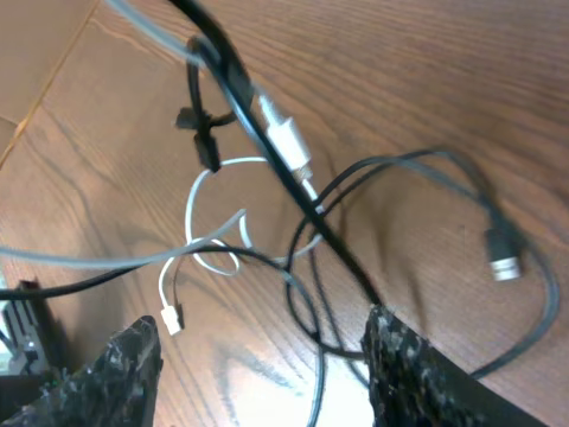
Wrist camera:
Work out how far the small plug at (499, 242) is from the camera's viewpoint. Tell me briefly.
The camera is 24.7 cm from the small plug at (499, 242).
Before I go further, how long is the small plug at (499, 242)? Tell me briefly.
Roughly 3.2 cm at its longest.
